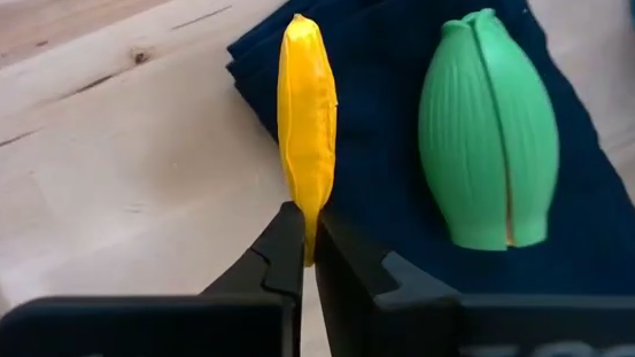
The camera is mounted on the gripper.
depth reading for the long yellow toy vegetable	0.096 metres
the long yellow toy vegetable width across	0.015 metres
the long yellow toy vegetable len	0.063 metres
